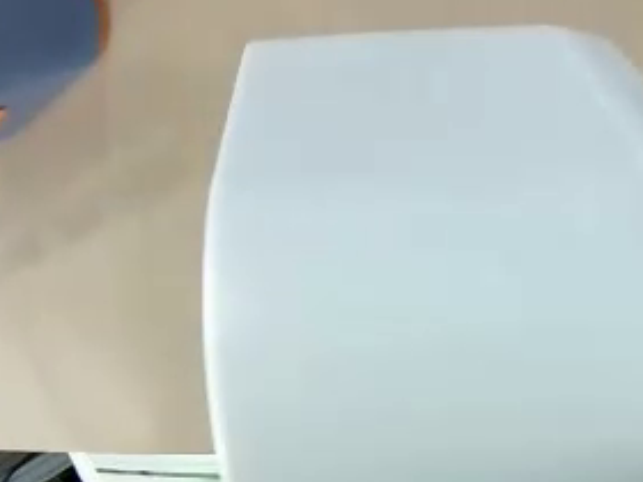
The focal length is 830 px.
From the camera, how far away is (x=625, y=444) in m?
0.062

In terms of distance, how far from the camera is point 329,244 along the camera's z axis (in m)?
0.063

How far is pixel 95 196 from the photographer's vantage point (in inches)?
20.42

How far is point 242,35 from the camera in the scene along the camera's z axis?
381 mm

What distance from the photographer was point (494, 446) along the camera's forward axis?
0.206 feet

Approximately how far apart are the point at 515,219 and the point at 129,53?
41.5cm

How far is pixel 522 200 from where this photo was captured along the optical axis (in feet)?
0.208

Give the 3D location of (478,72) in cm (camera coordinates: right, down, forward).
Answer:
(1.6, -1.7, 8.2)

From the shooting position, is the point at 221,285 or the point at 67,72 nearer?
the point at 221,285

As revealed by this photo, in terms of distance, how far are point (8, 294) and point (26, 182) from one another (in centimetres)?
13.8

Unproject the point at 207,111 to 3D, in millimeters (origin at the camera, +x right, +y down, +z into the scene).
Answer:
(-59, -65, 416)

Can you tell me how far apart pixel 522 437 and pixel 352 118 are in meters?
0.033

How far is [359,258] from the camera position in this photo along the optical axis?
0.063 meters

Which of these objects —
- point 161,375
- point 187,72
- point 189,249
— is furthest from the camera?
point 161,375

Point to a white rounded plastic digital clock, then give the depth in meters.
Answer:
[474,366], 0.061 meters

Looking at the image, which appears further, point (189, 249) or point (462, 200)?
point (189, 249)

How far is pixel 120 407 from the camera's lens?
59.7cm

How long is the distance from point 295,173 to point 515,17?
240 mm
